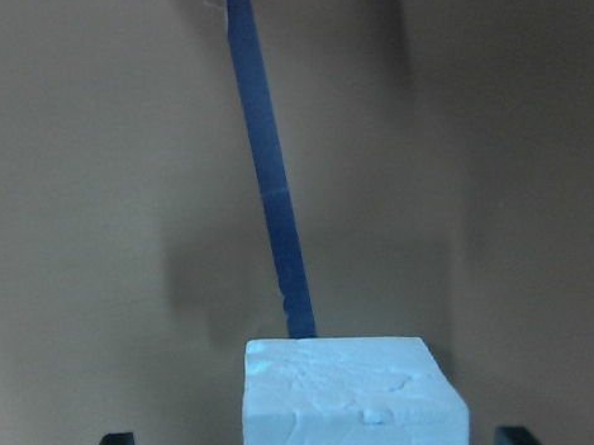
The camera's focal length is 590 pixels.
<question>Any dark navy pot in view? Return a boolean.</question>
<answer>False</answer>
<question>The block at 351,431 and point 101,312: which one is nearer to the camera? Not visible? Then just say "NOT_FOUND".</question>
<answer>The block at 351,431</answer>
